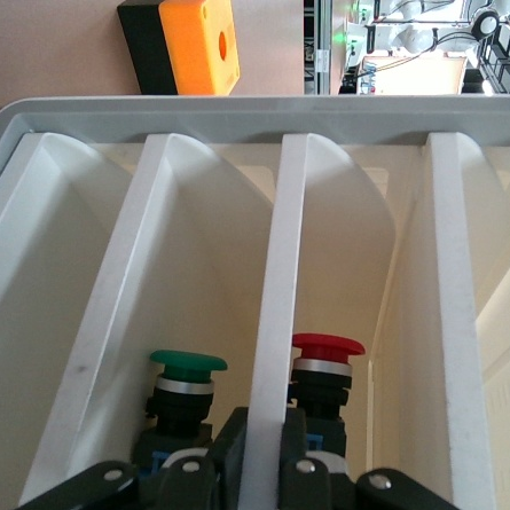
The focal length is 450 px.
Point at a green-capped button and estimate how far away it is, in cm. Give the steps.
Location: (182, 366)
Endpoints: (186, 380), (190, 352)
Apparent size = √((190 - 186)² + (380 - 352)²) = 28 px
Actual size ≈ 1.4 cm
Depth = focal length · actual size / apparent size = 450 · 1.4 / 28 = 22.5 cm
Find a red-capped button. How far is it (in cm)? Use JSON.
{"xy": [318, 346], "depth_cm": 21.9}
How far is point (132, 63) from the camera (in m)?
0.34
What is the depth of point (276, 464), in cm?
14.2
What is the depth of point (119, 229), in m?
0.19
